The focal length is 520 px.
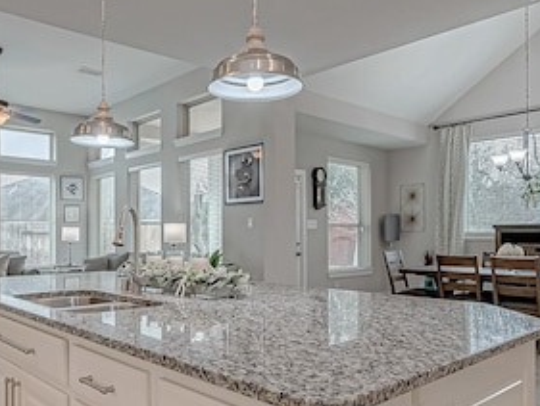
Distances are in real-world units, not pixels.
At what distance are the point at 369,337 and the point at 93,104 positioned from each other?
26.9ft

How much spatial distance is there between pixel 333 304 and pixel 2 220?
7.89 meters

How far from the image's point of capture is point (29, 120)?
21.6 feet

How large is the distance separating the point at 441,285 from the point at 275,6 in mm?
3215

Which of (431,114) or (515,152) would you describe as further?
(431,114)

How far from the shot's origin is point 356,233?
8.66 metres

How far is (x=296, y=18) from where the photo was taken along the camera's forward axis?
4285 millimetres

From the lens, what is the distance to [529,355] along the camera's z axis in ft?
5.57

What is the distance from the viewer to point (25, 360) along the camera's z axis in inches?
73.1

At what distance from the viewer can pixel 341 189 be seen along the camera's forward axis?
8.43 meters

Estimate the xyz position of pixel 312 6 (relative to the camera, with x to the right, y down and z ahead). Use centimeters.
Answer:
(28, -147, 410)

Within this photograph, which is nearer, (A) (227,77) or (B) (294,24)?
(A) (227,77)

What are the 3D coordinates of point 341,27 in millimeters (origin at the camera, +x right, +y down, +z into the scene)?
(546, -1429, 4510)

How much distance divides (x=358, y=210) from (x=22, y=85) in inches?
222

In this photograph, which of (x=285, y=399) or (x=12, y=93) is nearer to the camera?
(x=285, y=399)

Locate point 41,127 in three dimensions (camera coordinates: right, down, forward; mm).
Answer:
(-4104, -1335, 8832)

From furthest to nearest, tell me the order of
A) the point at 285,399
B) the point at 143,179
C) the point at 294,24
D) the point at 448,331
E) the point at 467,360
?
the point at 143,179 > the point at 294,24 > the point at 448,331 > the point at 467,360 > the point at 285,399

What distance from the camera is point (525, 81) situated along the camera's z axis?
782 cm

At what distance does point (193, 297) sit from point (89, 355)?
0.76 m

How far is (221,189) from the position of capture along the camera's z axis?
663cm

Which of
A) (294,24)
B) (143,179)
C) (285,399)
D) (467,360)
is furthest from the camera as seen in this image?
(143,179)

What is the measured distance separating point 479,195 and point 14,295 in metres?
7.35

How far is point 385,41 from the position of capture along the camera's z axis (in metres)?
4.85
